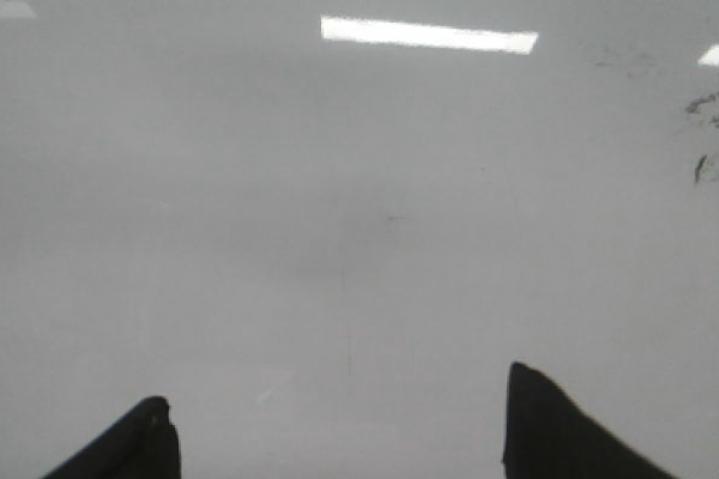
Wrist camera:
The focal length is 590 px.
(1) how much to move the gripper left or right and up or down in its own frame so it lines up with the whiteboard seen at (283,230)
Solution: It's 34 mm to the left and 24 mm down.
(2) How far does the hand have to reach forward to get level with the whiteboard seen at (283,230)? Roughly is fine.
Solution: It's 225 mm.
